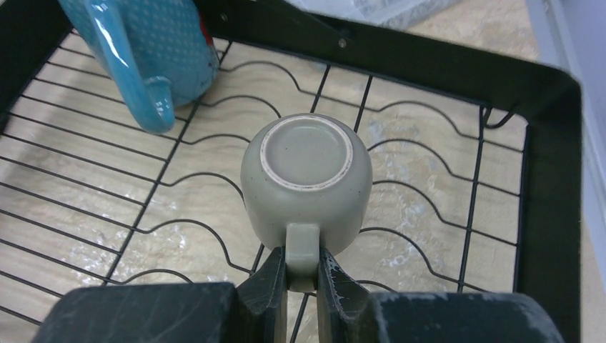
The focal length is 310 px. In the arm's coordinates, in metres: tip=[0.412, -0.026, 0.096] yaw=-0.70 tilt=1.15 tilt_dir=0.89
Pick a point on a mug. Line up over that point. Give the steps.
Mug: at (306, 171)
Going straight down, the gripper lands at: (303, 251)
Error right in the image ≈ 0.003 m
Error up in the image ≈ 0.026 m
Image right, in the arm's axes = (cos(yaw), sin(yaw)) = (cos(-0.70), sin(-0.70)) = (0.765, -0.644)
Image up, in the arm's axes = (-sin(yaw), cos(yaw)) = (0.644, 0.765)
Move = error right × image right + error up × image up = 0.003 × (0.765, -0.644) + 0.026 × (0.644, 0.765) = (0.019, 0.018) m
Target = tip + move = (0.412, -0.026) + (0.019, 0.018) = (0.431, -0.008) m
Distance to move = √(0.019² + 0.018²) = 0.026 m
Lined up to begin with (within 0.02 m)? 0.026 ≥ 0.02, so no
